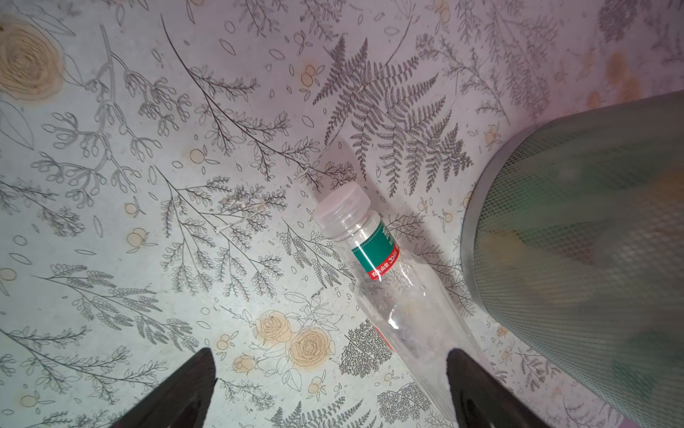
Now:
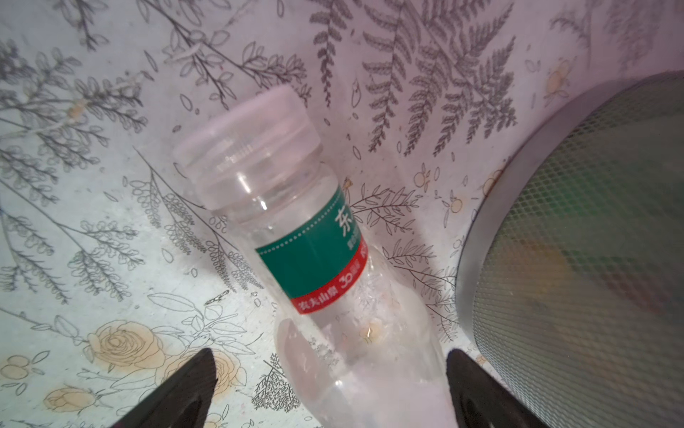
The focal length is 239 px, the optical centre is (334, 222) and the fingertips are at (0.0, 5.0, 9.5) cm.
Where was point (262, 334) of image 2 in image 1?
[342, 315]
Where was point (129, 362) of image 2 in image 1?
[273, 338]
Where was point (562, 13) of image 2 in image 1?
[481, 105]
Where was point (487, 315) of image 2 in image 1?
[485, 283]
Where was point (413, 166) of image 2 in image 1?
[415, 200]
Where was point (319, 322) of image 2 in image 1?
[382, 282]
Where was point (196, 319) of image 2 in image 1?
[307, 307]
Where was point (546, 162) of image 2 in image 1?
[494, 183]
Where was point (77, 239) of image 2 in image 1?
[256, 266]
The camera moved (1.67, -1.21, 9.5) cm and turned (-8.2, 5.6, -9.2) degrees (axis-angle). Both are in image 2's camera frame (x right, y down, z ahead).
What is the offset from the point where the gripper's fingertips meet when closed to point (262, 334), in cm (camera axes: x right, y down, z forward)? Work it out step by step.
In image 1: (342, 315)
Lens distortion: small
Without the rotation = (342, 315) rotated by (8.2, -5.6, 9.2) degrees = (307, 276)
Disparity in y = 276 - 334 = -58 px
Pixels from centre = 276 - 222 = 54 px
Depth = (focal length * move down - pixels from centre * move ahead) / disparity = (239 * (-1.21) - 54 * 9.5) / (-58) = (-289.19 - 513) / (-58) = -802.19 / (-58) = 13.8 cm
Right of the camera ≈ -4.1 cm
Down from the camera ≈ 6.0 cm
Offset = (right, down, depth) - fingertips = (-4.1, 6.0, 13.8) - (0.0, 5.0, 9.5) = (-4.1, 1.0, 4.3) cm
Between the fingers? no
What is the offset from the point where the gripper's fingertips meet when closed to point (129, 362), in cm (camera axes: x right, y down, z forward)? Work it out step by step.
In image 1: (273, 338)
Lens distortion: small
Without the rotation = (273, 338) rotated by (8.2, -5.6, 9.2) degrees = (237, 289)
Disparity in x = 237 - 129 = 108 px
Pixels from centre = 237 - 334 = -97 px
Depth = (focal length * move right - pixels from centre * move ahead) / disparity = (239 * 1.67 - (-97) * 9.5) / 108 = (399.13 - (-921.5)) / 108 = 1320.63 / 108 = 12.2 cm
Right of the camera ≈ -10.4 cm
Down from the camera ≈ 6.7 cm
Offset = (right, down, depth) - fingertips = (-10.4, 6.7, 12.2) - (0.0, 5.0, 9.5) = (-10.4, 1.7, 2.7) cm
Between the fingers? no
